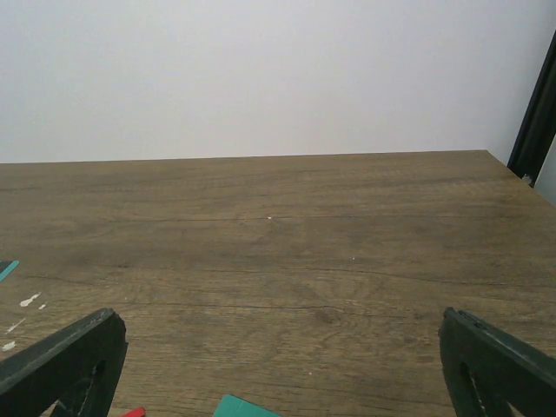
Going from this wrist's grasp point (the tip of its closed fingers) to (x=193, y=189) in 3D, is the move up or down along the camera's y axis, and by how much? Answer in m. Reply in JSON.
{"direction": "up", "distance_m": 0.058}

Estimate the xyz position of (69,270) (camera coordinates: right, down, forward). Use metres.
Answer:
(-0.189, 0.057, 0.308)

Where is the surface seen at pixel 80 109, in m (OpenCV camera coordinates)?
(-0.284, -0.143, 0.486)

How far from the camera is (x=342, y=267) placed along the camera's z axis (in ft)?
0.962

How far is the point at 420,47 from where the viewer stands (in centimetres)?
42.2

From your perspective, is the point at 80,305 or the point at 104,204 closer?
the point at 80,305

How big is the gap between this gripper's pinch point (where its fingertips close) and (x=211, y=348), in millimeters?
157

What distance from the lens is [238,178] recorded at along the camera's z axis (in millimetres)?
448

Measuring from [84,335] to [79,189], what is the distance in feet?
1.408

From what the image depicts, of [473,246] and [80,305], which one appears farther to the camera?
[473,246]

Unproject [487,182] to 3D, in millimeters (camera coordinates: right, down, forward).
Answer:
(254, -31, 404)

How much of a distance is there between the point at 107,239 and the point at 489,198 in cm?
41.4

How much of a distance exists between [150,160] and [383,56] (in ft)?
1.181

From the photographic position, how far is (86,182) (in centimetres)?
46.4

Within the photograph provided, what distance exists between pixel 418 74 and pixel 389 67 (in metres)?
0.039

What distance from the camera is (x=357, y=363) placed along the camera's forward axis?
217 mm

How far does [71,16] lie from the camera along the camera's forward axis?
0.424 meters

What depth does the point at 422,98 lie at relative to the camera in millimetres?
454

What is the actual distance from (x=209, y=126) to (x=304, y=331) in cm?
34.3

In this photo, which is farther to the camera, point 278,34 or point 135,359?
point 278,34

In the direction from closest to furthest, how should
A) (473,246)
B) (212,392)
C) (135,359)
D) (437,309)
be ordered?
(212,392)
(135,359)
(437,309)
(473,246)

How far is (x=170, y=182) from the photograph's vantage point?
44.8cm

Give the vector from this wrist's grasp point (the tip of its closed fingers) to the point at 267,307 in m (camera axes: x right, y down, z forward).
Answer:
(-0.009, 0.042, 0.165)

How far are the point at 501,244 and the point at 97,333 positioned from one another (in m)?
0.336

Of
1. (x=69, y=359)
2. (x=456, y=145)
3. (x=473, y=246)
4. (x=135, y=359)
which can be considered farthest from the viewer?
(x=456, y=145)

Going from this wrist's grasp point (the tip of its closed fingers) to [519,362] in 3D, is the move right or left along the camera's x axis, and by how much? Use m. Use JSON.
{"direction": "right", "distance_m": 0.045}

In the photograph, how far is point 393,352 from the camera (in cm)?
22.2
